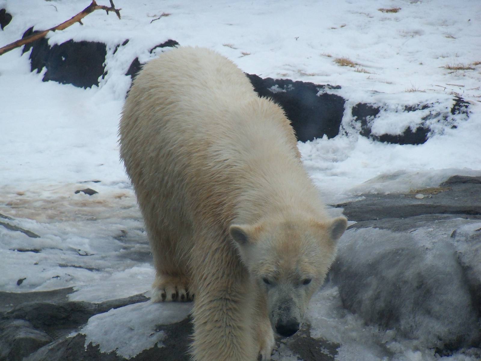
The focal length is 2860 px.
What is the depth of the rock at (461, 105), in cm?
1410.0
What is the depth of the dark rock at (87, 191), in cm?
1320.0
